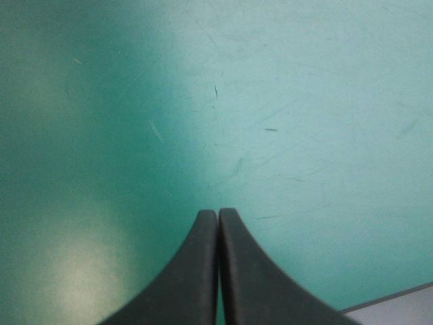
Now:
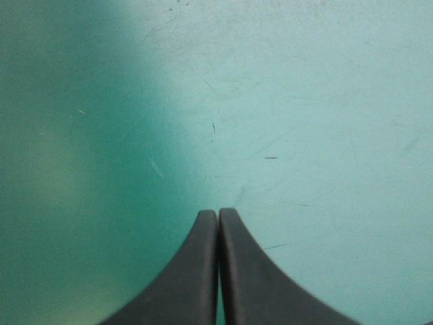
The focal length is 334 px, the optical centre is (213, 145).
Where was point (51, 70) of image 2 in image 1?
[40, 7]
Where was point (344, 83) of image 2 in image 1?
[355, 53]
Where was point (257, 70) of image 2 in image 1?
[266, 30]
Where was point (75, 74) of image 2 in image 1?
[67, 16]
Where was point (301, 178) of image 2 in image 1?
[298, 152]
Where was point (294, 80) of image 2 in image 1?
[304, 46]
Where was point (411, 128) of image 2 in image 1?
[413, 109]
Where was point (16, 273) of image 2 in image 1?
[19, 225]
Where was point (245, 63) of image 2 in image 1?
[255, 19]
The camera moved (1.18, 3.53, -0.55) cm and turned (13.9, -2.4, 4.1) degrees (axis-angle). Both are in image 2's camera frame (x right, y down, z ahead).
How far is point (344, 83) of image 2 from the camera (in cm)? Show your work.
In image 1: (355, 53)
Lens distortion: small
Without the rotation = (355, 53) rotated by (-13.9, 2.4, -4.1) degrees = (362, 125)
Disparity in y = 125 - 83 = 42 px
Pixels from centre = 125 - 145 = -20 px
Depth = (focal length * move down - pixels from centre * move ahead) / disparity = (334 * 3.53 - (-20) * (-0.55)) / 42 = (1179.02 - 11) / 42 = 1168.02 / 42 = 27.8 cm
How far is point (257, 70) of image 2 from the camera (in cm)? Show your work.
In image 1: (266, 30)
Lens distortion: small
Without the rotation = (266, 30) rotated by (-13.9, 2.4, -4.1) degrees = (272, 111)
Disparity in y = 111 - 70 = 41 px
Pixels from centre = 111 - 145 = -34 px
Depth = (focal length * move down - pixels from centre * move ahead) / disparity = (334 * 3.53 - (-34) * (-0.55)) / 41 = (1179.02 - 18.7) / 41 = 1160.32 / 41 = 28.3 cm
